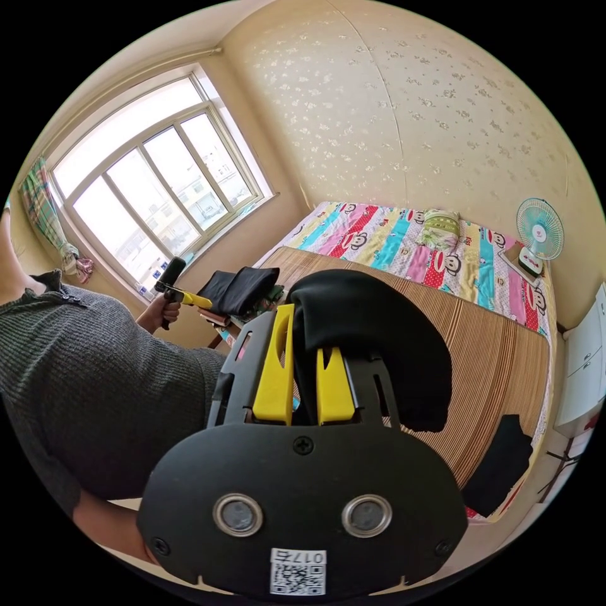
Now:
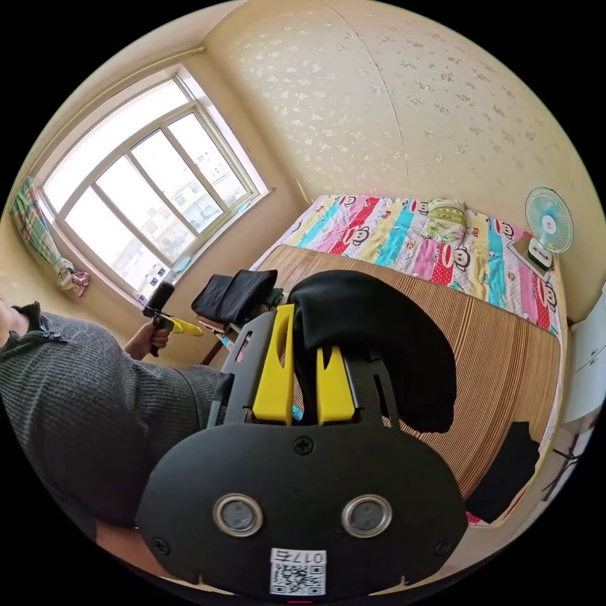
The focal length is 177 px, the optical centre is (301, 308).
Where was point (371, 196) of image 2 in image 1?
[370, 204]
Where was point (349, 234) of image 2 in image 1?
[348, 239]
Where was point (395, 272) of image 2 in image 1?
[389, 275]
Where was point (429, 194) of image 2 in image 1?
[425, 205]
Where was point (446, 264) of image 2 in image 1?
[438, 269]
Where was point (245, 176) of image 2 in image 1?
[251, 179]
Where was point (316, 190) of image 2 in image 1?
[318, 196]
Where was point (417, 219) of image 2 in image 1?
[413, 227]
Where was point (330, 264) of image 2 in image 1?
[330, 265]
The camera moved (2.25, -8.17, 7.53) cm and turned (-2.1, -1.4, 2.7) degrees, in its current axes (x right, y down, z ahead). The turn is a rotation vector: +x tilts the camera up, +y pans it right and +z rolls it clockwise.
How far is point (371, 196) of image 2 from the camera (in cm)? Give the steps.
Same point in image 1: (370, 204)
Lens distortion: too large to triangulate
Depth by eye ~ 197.4 cm
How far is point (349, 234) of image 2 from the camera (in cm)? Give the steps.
Same point in image 1: (348, 239)
Lens distortion: small
Without the rotation = (348, 239) rotated by (2.1, 1.4, -2.7) degrees = (350, 229)
Shift in y = 229 - 234 = -5 px, too small to triangulate
Depth by eye ~ 172.8 cm
